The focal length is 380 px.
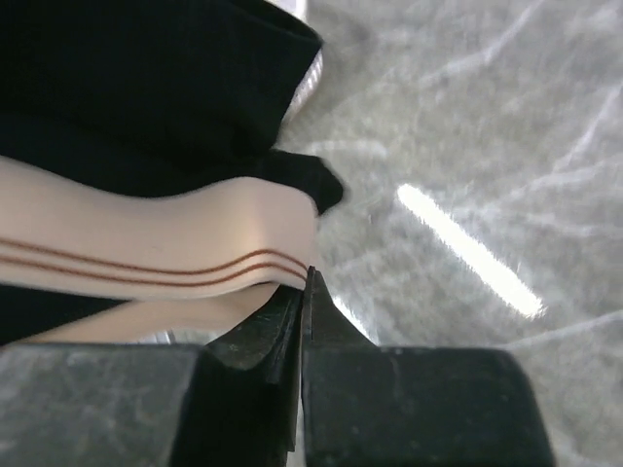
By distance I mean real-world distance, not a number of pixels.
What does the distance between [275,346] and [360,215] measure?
0.293 meters

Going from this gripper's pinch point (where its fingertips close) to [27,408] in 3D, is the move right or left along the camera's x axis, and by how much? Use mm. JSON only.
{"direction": "left", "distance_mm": 18}

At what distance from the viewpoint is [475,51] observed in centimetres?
36.3

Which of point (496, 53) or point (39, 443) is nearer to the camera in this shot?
point (39, 443)

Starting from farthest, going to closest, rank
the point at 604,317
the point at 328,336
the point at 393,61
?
the point at 393,61, the point at 604,317, the point at 328,336

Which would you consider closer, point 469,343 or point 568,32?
point 469,343

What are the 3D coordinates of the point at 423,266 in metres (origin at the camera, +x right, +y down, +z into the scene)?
(0.086, 0.028, 0.313)

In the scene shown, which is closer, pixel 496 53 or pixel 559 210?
pixel 559 210

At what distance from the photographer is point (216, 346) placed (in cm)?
7.5

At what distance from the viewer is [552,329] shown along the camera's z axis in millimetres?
252

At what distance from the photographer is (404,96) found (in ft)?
1.272

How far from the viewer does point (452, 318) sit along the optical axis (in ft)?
0.943

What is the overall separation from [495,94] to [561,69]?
5.1cm

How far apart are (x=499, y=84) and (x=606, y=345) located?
227 mm

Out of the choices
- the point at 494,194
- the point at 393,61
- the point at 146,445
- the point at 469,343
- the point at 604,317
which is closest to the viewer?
the point at 146,445

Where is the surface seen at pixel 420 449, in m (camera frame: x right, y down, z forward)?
(0.008, 0.016, 0.029)

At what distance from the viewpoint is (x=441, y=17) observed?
400 mm

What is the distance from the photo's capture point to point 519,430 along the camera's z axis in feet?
0.097

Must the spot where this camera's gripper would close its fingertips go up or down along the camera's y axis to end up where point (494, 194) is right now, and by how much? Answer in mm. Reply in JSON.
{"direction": "up", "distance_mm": 48}

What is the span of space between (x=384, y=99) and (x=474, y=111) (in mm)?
97

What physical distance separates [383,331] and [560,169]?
0.184 metres

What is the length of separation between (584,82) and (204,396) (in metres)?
0.369

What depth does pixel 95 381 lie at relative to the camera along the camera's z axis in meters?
0.032

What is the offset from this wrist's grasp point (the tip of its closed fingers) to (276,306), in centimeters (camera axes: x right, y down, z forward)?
(-0.6, 0.2, -4.6)

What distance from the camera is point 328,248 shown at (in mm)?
368

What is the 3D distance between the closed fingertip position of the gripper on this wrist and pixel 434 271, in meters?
0.186

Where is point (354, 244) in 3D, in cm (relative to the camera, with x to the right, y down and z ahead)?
(3.3, 1.2, 35.5)
